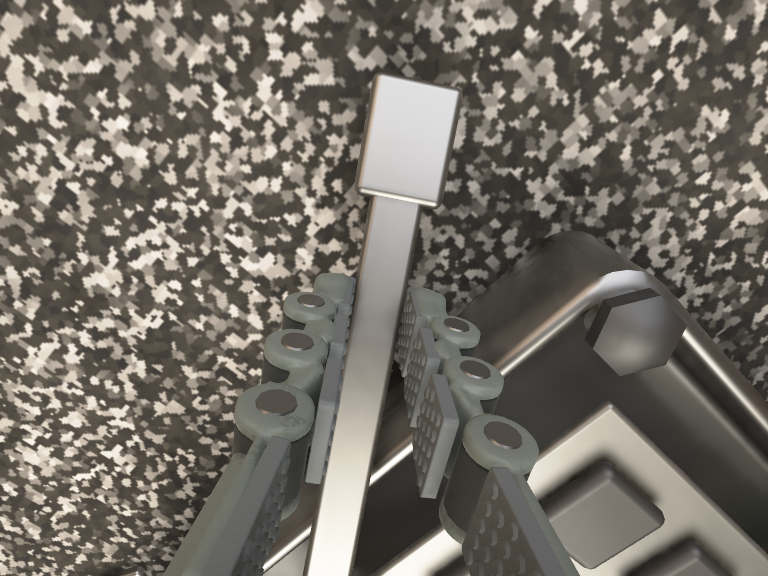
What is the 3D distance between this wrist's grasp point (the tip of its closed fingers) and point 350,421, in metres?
0.037

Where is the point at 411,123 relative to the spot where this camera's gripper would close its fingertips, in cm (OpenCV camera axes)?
(1.1, -6.8, 0.4)

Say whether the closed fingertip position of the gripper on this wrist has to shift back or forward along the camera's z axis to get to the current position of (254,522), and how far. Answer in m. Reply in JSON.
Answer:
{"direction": "back", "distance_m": 0.082}

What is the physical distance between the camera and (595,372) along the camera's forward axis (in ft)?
0.700

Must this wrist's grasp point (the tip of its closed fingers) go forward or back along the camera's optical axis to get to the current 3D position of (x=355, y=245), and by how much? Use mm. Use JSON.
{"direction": "forward", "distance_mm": 50}

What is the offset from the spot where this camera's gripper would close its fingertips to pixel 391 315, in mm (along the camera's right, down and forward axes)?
(5, -6, 13)

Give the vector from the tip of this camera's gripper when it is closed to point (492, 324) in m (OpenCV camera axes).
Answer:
(0.043, -0.001, 0.029)

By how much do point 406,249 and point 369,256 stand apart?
0.041ft

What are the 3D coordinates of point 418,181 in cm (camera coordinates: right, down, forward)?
(1.1, -3.5, 15.5)

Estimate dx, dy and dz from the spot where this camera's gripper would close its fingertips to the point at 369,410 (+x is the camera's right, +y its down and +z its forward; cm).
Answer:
(-0.3, 2.8, 1.7)

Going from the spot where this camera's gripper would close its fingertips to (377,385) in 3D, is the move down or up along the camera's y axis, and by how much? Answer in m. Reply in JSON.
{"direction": "down", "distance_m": 0.019}

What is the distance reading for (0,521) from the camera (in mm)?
255

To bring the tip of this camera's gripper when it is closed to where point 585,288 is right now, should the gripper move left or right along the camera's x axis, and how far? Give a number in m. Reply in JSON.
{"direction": "right", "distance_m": 0.066}

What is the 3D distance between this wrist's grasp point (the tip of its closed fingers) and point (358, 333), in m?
0.014

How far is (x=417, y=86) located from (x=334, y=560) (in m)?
0.168

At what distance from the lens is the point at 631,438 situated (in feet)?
0.542

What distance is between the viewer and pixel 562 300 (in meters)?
0.154

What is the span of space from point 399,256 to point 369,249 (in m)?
0.010

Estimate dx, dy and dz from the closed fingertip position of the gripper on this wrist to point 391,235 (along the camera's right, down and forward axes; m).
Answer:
(0.005, -0.033, 0.009)

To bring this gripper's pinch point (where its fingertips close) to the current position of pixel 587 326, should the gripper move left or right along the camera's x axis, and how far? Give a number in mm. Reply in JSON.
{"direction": "right", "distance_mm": 68}
